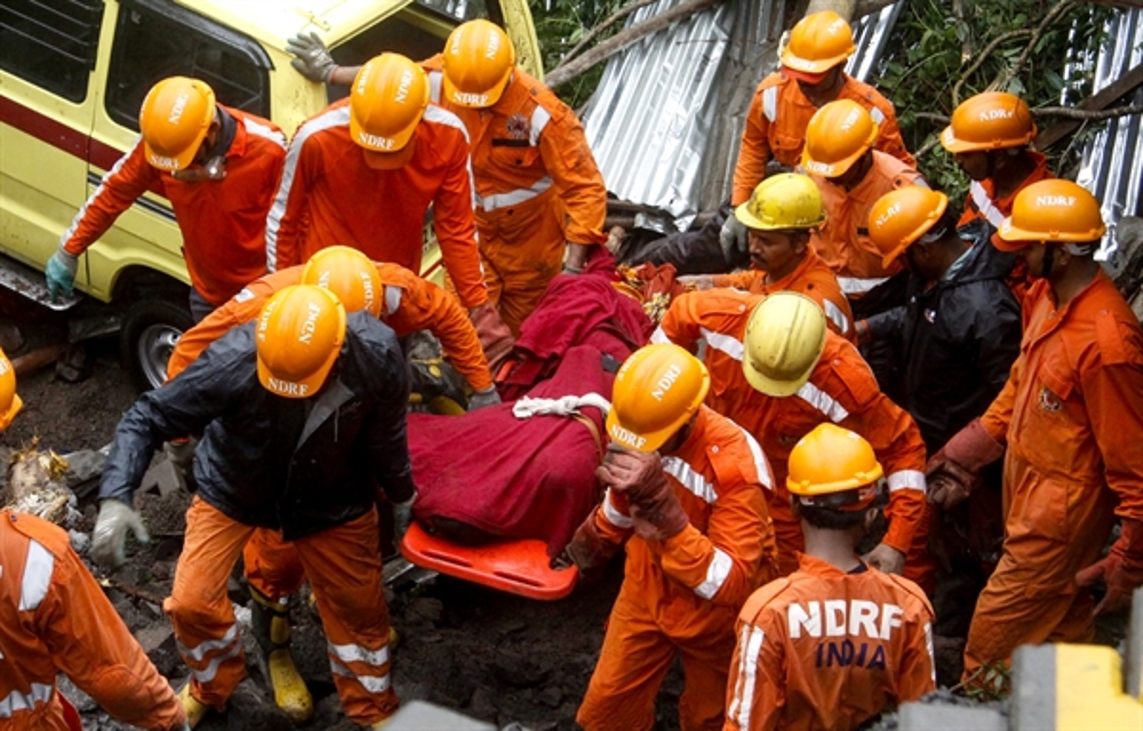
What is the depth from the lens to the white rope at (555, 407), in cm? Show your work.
Opposite edges: (513, 407), (610, 404)
Physical size across the view ~ 36.1 cm
Size in pixels = sqrt((610 - 513)**2 + (407 - 404)**2) = 97 px
Focal length ~ 1420 px
Depth = focal length * physical size / size in pixels = 1420 * 36.1 / 97 = 528.5 cm
